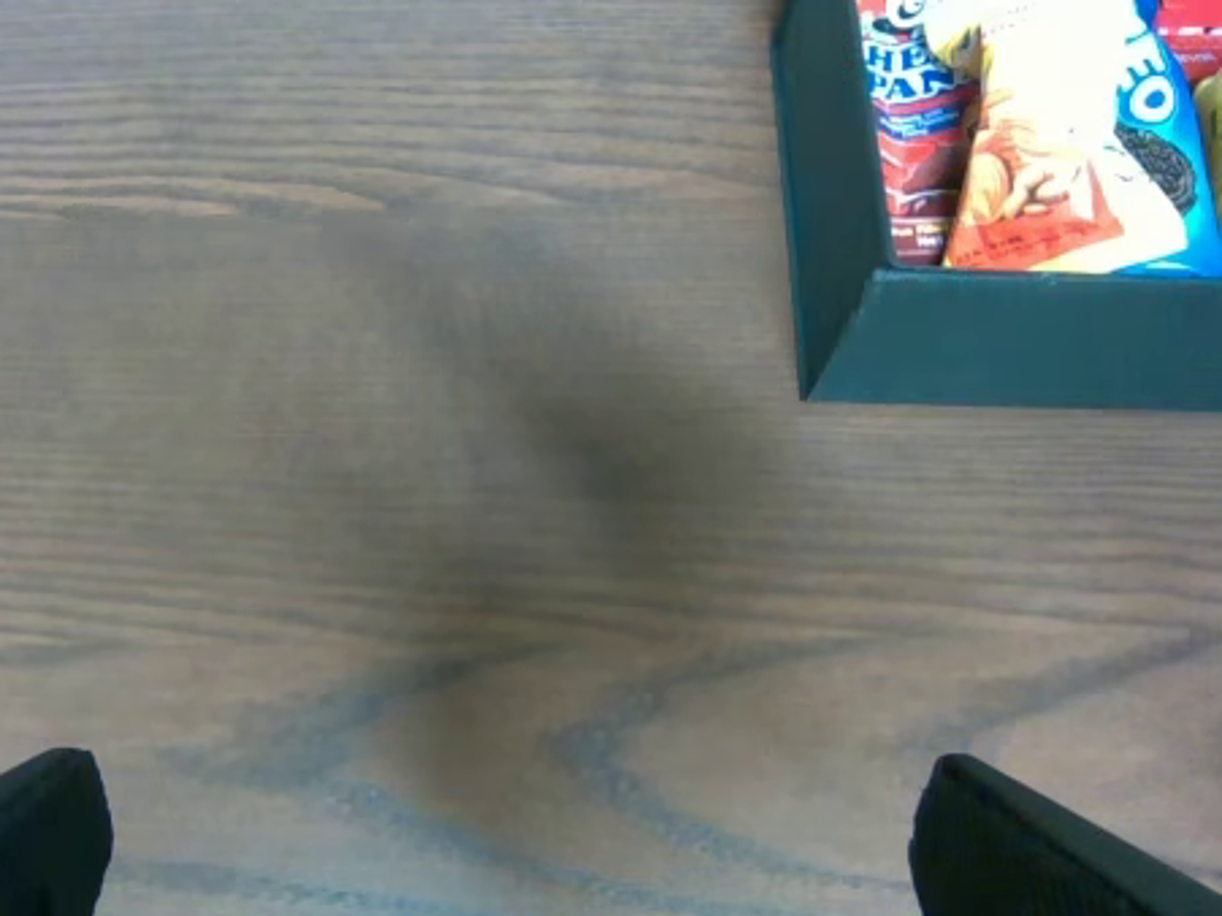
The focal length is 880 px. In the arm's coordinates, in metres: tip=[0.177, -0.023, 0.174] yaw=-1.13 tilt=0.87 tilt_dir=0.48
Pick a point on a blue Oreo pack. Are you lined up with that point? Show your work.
Blue Oreo pack: pixel (1155, 104)
Where the gripper would land if it went straight down: (521, 846)
Offset right in the picture: about 0.197 m
Offset up in the picture: about 0.213 m
Picture right, in the arm's axes = (cos(yaw), sin(yaw)) = (cos(-1.13), sin(-1.13)) = (0.427, -0.904)
Picture up, in the arm's axes = (-sin(yaw), cos(yaw)) = (0.904, 0.427)
Move = offset right * picture right + offset up * picture up = 0.197 * (0.427, -0.904) + 0.213 * (0.904, 0.427) = (0.277, -0.087) m
Goal = tip + move = (0.177, -0.023) + (0.277, -0.087) = (0.454, -0.110) m
Length of the move = sqrt(0.277^2 + (-0.087)^2) = 0.290 m
Lined up (within 0.02 m)? 0.290 >= 0.02, so no
